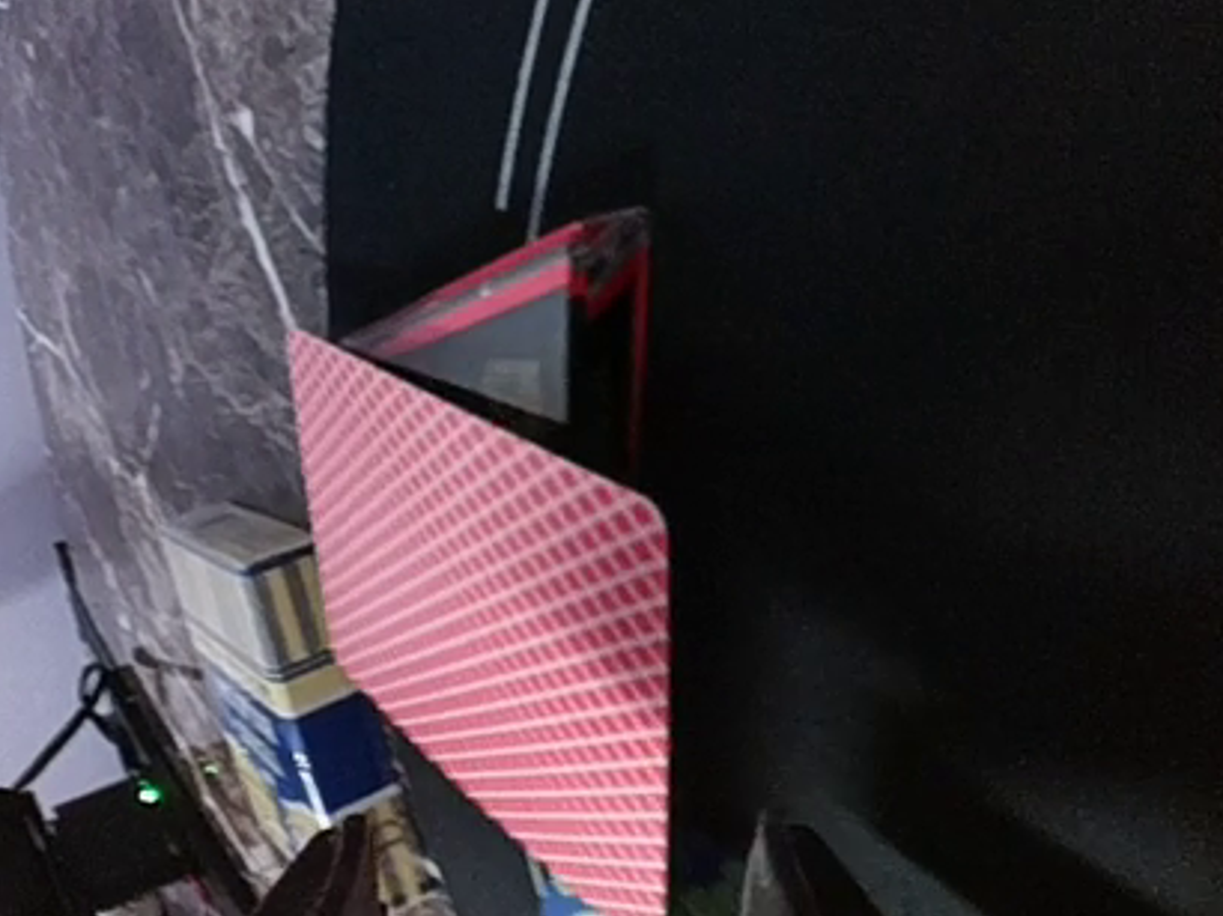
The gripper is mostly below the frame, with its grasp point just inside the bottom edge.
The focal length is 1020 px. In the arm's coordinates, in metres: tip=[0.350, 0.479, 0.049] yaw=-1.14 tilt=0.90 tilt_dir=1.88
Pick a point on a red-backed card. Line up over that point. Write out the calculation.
Red-backed card: pixel (490, 577)
Where the gripper would land: (664, 814)
Offset right in the picture ≈ -0.032 m
Offset up in the picture ≈ 0.015 m
Picture right, in the arm's axes = (cos(yaw), sin(yaw)) = (cos(-1.14), sin(-1.14)) = (0.418, -0.909)
Picture up, in the arm's axes = (-sin(yaw), cos(yaw)) = (0.909, 0.418)
Move = offset right × picture right + offset up × picture up = -0.032 × (0.418, -0.909) + 0.015 × (0.909, 0.418) = (0.000, 0.035) m
Target = tip + move = (0.350, 0.479) + (0.000, 0.035) = (0.350, 0.514) m
Distance to move = √(0.000² + 0.035²) = 0.035 m
Lined up before moving (within 0.02 m)? 0.035 ≥ 0.02, so no
